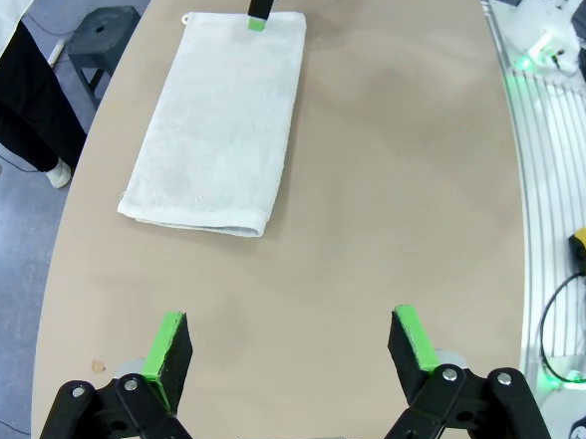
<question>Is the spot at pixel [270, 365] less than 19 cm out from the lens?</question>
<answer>no</answer>
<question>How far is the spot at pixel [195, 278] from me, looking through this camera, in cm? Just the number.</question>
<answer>38.9</answer>
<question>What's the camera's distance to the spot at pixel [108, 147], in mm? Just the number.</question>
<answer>441</answer>
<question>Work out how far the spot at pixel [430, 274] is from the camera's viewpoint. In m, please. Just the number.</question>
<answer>0.386</answer>
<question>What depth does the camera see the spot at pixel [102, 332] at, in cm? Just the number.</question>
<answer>37.0</answer>
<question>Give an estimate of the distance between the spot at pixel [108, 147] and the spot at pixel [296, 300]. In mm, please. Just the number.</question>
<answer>319</answer>
